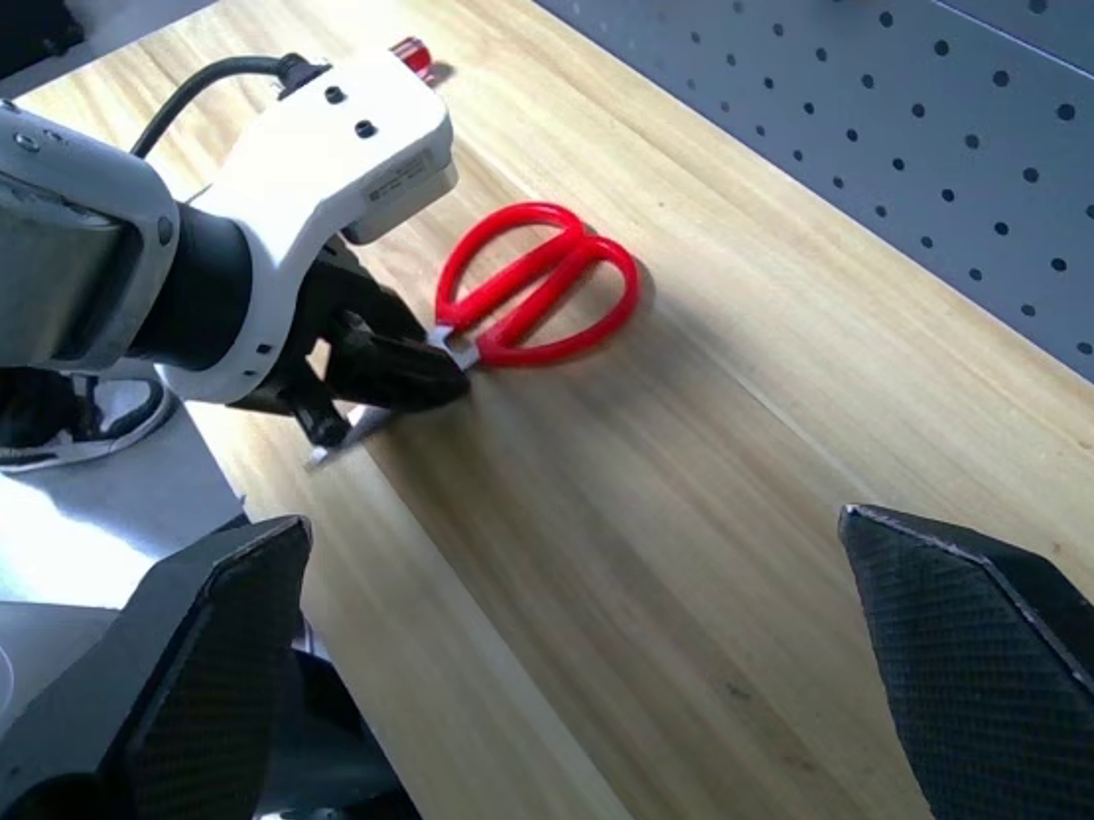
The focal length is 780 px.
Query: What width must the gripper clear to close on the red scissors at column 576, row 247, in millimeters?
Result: Close to 94 millimeters.
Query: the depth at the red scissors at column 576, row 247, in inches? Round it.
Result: About 14 inches from the camera.
